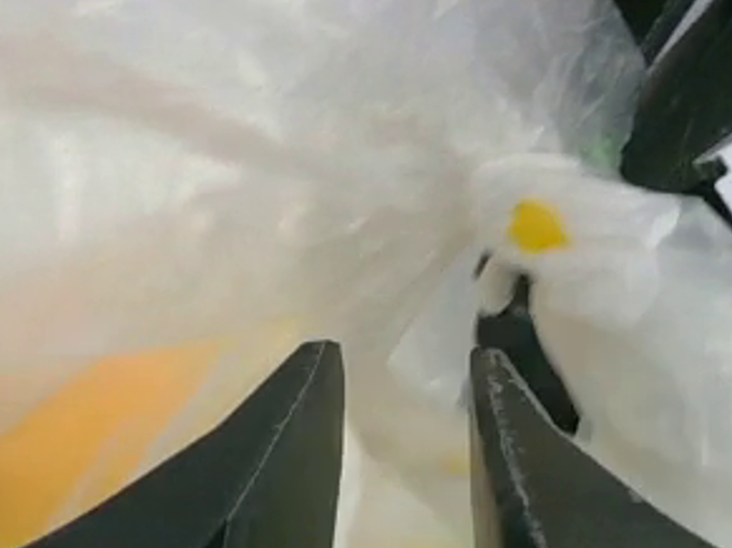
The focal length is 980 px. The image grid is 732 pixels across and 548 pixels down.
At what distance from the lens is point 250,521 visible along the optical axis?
0.284 feet

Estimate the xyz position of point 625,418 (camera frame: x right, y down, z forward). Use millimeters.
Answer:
(33, 18, 125)

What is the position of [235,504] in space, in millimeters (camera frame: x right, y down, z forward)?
(-11, 20, 89)

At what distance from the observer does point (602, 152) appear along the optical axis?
153mm

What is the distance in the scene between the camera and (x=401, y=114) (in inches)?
5.98

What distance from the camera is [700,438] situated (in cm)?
11.8

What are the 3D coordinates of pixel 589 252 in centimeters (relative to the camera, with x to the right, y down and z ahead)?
(3.0, -0.3, 12.9)

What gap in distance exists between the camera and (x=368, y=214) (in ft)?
0.519

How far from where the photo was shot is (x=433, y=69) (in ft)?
0.489

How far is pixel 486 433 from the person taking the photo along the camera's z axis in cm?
10.9

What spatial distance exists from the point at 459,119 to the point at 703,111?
38 millimetres

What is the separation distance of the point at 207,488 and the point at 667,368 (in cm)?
6.0

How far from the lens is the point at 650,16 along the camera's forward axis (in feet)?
0.480

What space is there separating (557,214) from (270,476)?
5.7cm

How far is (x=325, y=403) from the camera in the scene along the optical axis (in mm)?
133
